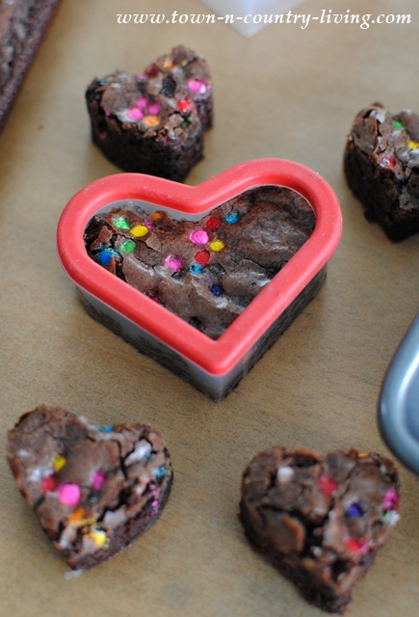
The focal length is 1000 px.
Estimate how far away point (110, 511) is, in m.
0.233
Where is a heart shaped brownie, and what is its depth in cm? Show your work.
Position in the image: (204, 252)
Edge pixels: (94, 259), (310, 234)
Size in pixels = sqrt((310 - 94)**2 + (259 - 234)**2) = 217 px
True size ~ 5.7 cm
Distance from the camera = focal length * true size / size in pixels = 1000 * 5.7 / 217 = 26.3 cm
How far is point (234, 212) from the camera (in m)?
0.268
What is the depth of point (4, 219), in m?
0.296
